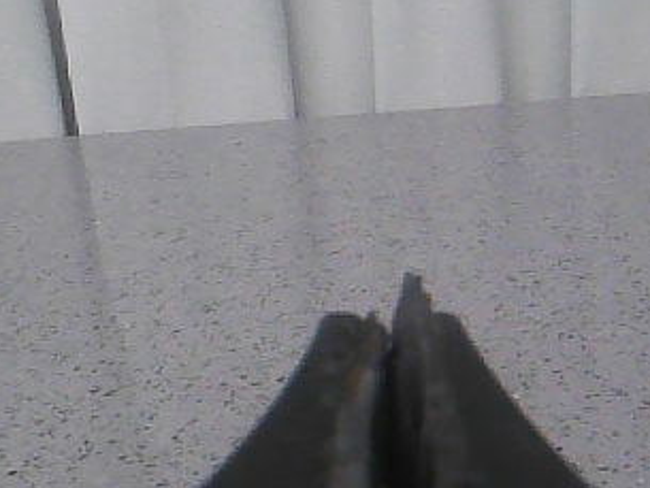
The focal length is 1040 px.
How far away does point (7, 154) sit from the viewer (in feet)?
2.360

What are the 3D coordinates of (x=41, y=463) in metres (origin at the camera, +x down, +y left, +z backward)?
(0.067, 0.087, -0.340)

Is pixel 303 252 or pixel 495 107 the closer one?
pixel 303 252

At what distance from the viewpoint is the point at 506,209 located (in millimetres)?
509

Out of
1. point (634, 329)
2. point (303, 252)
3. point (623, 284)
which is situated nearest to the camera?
point (634, 329)

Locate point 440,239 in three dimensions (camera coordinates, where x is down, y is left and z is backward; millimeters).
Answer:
(-2, -53, -481)

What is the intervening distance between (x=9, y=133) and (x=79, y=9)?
0.342ft

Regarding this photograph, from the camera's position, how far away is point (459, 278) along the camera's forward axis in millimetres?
436

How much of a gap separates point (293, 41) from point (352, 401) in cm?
64.3

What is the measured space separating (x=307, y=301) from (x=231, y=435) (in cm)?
10.0

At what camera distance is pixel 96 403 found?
37.1cm

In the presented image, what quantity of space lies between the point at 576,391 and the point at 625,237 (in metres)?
0.140

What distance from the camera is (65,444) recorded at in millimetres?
349

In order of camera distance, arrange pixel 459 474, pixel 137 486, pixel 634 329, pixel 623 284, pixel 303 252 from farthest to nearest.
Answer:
1. pixel 303 252
2. pixel 623 284
3. pixel 634 329
4. pixel 137 486
5. pixel 459 474

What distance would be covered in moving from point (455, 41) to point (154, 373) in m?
0.392

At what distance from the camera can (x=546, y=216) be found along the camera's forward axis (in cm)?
49.3

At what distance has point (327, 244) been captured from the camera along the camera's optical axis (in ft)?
1.614

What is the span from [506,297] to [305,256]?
10.6 cm

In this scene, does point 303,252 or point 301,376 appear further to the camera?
point 303,252

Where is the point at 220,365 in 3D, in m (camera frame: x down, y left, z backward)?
(0.044, 0.037, -0.388)

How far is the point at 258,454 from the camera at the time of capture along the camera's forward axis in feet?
0.289

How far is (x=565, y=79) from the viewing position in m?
0.712

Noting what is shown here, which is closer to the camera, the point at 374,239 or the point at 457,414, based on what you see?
the point at 457,414
